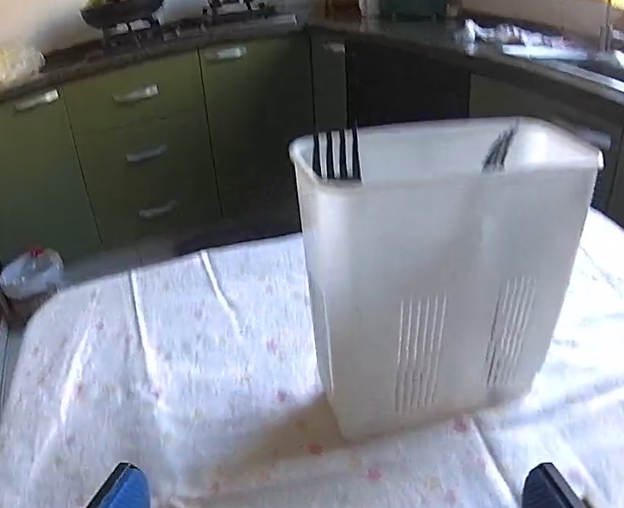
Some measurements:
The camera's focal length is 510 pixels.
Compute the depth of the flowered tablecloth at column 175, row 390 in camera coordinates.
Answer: Around 32.3 cm.
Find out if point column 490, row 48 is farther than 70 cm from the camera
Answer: Yes.
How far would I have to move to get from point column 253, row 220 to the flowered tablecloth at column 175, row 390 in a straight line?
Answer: Around 174.4 cm.
